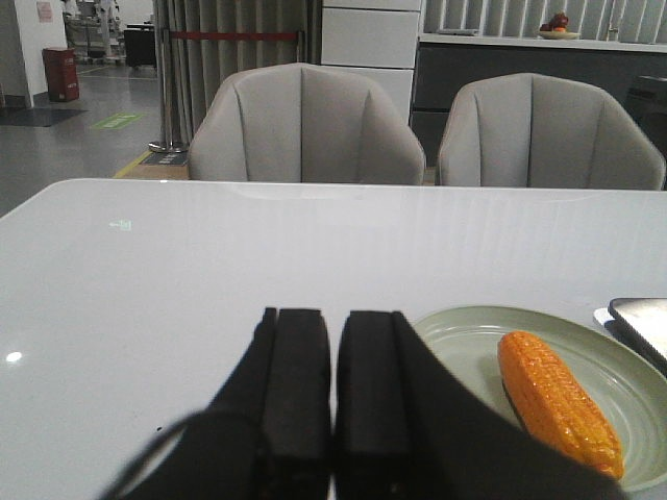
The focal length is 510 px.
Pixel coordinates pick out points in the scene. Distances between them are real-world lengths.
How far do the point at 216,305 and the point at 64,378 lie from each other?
0.477 feet

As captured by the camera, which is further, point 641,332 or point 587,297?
point 587,297

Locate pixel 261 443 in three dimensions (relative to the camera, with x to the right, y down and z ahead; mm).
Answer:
(-10, 31, 72)

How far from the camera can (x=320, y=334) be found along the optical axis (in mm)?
101

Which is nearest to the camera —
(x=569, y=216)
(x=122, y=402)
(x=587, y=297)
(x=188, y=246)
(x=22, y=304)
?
(x=122, y=402)

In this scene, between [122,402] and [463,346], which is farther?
[463,346]

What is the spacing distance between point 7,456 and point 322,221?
46.6 centimetres

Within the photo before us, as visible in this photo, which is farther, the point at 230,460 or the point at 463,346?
the point at 463,346

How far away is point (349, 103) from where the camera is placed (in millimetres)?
1125

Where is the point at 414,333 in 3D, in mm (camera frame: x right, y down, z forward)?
(16, 21, 101)

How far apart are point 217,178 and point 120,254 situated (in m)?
0.45

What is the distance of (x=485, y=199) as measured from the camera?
2.766 feet

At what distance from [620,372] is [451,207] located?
16.92 inches

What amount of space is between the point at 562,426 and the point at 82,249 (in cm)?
53.2

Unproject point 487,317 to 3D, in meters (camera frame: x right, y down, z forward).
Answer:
(0.135, 0.080, 0.454)

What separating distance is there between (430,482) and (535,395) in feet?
0.99

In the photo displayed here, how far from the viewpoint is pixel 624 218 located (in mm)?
781

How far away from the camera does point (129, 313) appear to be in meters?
0.48

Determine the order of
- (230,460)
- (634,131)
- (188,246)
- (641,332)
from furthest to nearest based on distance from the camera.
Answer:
(634,131)
(188,246)
(641,332)
(230,460)

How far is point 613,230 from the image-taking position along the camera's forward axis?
0.73 meters

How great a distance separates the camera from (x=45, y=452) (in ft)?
1.07

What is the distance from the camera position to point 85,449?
1.088 feet

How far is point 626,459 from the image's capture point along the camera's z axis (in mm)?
325
